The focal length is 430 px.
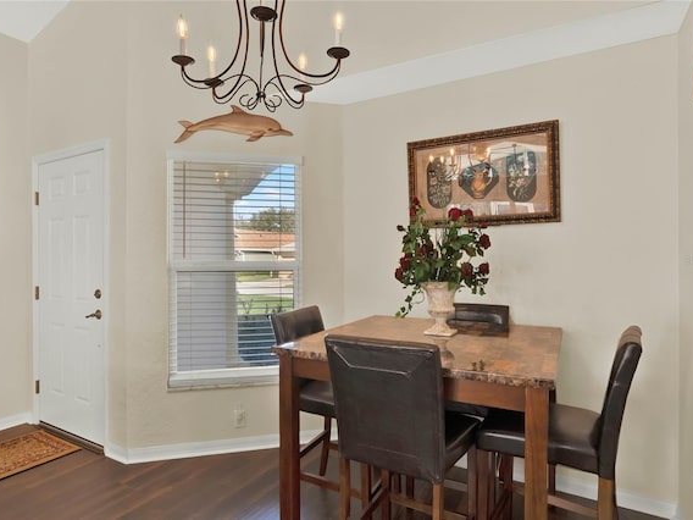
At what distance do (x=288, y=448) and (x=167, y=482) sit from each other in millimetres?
1011

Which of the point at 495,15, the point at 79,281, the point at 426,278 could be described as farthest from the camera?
the point at 79,281

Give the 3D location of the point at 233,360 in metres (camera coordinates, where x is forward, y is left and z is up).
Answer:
(3.02, 0.80, -0.71)

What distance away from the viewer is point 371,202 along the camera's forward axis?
125 inches

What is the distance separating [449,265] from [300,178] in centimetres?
146

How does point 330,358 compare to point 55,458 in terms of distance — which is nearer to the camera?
point 330,358

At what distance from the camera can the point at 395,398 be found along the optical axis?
1.60 m

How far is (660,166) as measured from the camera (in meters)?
2.31

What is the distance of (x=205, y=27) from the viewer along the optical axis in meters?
2.94

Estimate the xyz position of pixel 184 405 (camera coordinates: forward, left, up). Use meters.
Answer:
(2.87, 1.09, -0.98)

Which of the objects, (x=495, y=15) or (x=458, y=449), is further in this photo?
(x=495, y=15)

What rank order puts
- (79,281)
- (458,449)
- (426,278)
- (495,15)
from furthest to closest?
(79,281) > (495,15) > (426,278) > (458,449)

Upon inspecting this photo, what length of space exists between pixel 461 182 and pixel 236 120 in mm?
1538

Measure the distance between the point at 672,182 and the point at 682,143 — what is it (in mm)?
205

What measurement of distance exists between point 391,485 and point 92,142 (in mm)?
2896

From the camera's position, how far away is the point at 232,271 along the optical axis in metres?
3.00

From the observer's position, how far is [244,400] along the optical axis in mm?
2973

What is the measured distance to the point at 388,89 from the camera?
304 cm

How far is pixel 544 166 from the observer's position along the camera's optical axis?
2.56 metres

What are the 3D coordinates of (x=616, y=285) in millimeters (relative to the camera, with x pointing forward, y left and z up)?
(2400, -1486, -137)

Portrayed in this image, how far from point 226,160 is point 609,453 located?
2.65m

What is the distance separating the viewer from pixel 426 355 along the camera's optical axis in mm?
1518

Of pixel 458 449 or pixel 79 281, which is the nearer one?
pixel 458 449
